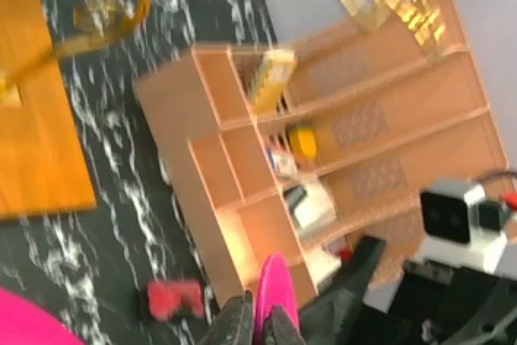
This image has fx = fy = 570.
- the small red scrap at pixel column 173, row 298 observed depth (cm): 55
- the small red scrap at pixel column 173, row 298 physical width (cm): 3
